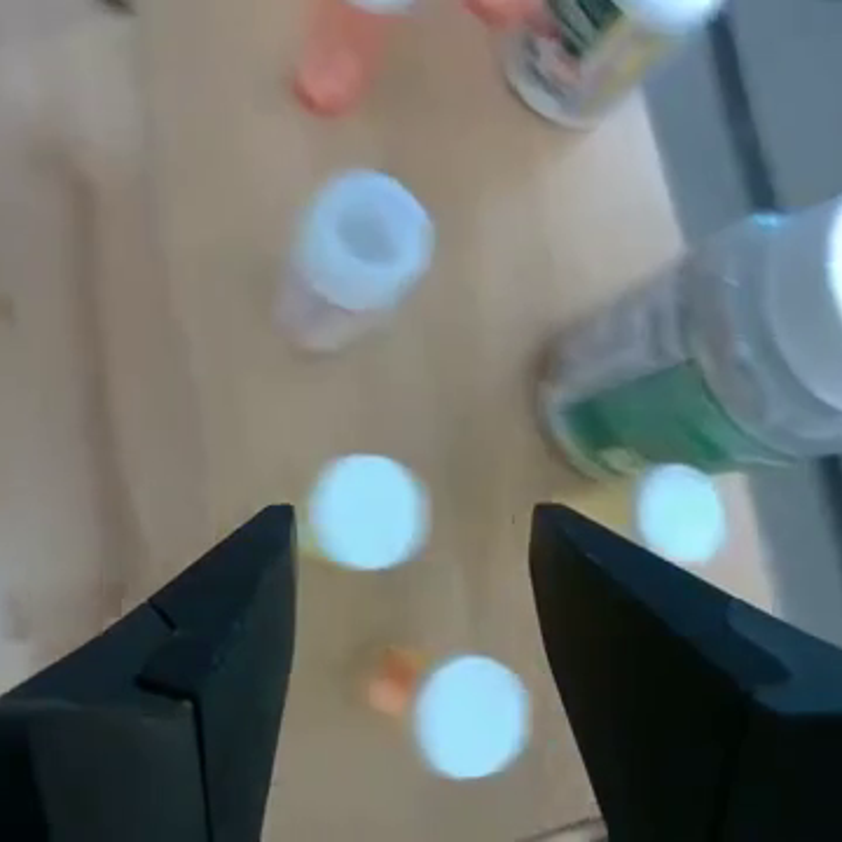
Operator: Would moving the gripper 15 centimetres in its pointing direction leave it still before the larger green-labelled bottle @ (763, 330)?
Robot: no
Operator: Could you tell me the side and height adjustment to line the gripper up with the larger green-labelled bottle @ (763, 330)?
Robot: right 7.8 centimetres and up 1.4 centimetres
